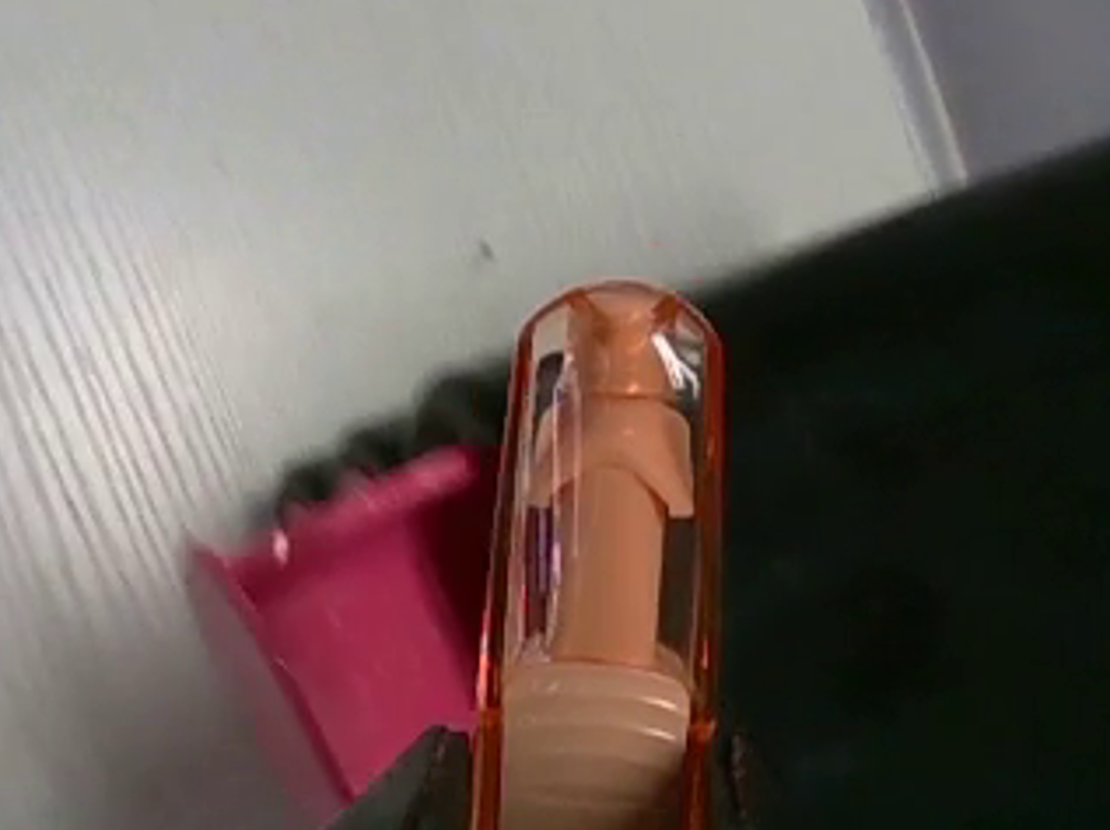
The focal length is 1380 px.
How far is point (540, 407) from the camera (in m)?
0.136
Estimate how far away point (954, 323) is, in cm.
24.9
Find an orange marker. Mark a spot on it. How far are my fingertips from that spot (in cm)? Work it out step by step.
Where the fingertips would meet: at (590, 758), depth ≈ 14.9 cm
Orange marker: at (597, 681), depth ≈ 13.4 cm
Forward = object depth - fingertip depth = 13.4 - 14.9 = -1.5 cm
Right of the fingertips ≈ 0.1 cm
Down from the fingertips ≈ -0.9 cm
Distance = √(forward² + right² + down²) = √((-1.5)² + 0.1² + (-0.9)²) = 1.8 cm
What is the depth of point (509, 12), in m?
0.410
